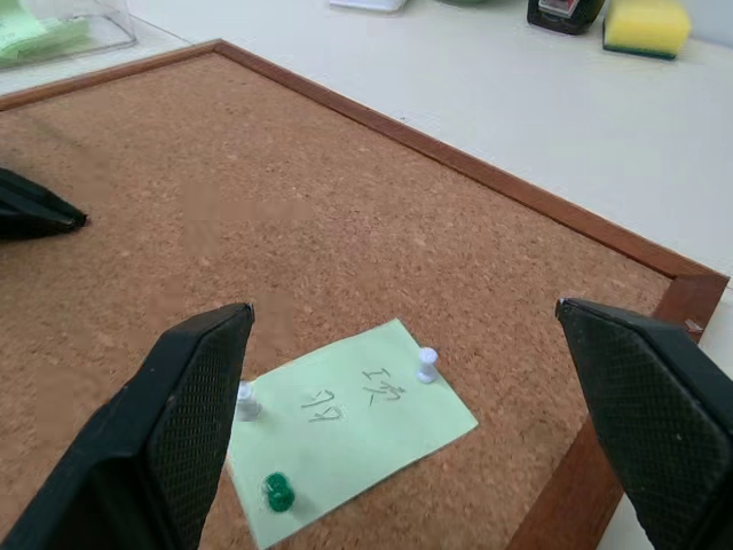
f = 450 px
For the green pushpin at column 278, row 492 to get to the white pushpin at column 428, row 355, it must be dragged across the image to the right.
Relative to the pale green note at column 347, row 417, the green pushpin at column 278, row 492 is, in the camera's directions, 18 millimetres to the left, 12 millimetres down and 25 millimetres back.
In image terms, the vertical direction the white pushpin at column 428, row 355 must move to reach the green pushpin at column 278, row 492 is down.
